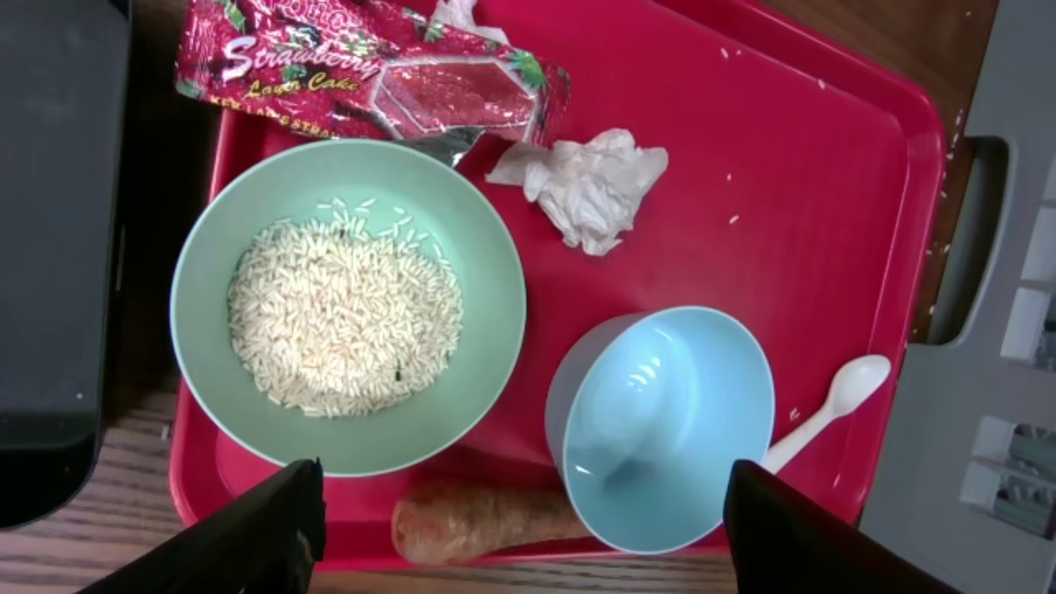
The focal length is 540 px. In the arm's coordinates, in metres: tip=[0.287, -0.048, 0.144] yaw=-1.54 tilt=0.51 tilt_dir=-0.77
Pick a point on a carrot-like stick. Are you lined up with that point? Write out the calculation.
Carrot-like stick: at (459, 520)
Spot straight below the gripper: (403, 346)
Gap right in the image ≈ 0.020 m
Gap up in the image ≈ -0.073 m
Image right, in the arm's axes = (cos(yaw), sin(yaw)) = (cos(-1.54), sin(-1.54)) = (0.031, -1.000)
Image up, in the arm's axes = (-sin(yaw), cos(yaw)) = (1.000, 0.031)
Move = gap right · image right + gap up · image up = 0.020 · (0.031, -1.000) + (-0.073) · (1.000, 0.031) = (-0.072, -0.022) m
Target = tip + move = (0.287, -0.048) + (-0.072, -0.022) = (0.215, -0.070) m
Distance to move = √((-0.072)² + (-0.022)²) = 0.075 m
Lined up (within 0.02 m)? 0.075 ≥ 0.02, so no
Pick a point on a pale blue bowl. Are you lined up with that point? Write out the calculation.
Pale blue bowl: at (662, 388)
Spot straight below the gripper: (403, 346)
Gap right in the image ≈ 0.143 m
Gap up in the image ≈ -0.036 m
Image right, in the arm's axes = (cos(yaw), sin(yaw)) = (cos(-1.54), sin(-1.54)) = (0.031, -1.000)
Image up, in the arm's axes = (-sin(yaw), cos(yaw)) = (1.000, 0.031)
Move = gap right · image right + gap up · image up = 0.143 · (0.031, -1.000) + (-0.036) · (1.000, 0.031) = (-0.032, -0.144) m
Target = tip + move = (0.287, -0.048) + (-0.032, -0.144) = (0.255, -0.192) m
Distance to move = √((-0.032)² + (-0.144)²) = 0.148 m
Lined up (within 0.02 m)? 0.148 ≥ 0.02, so no
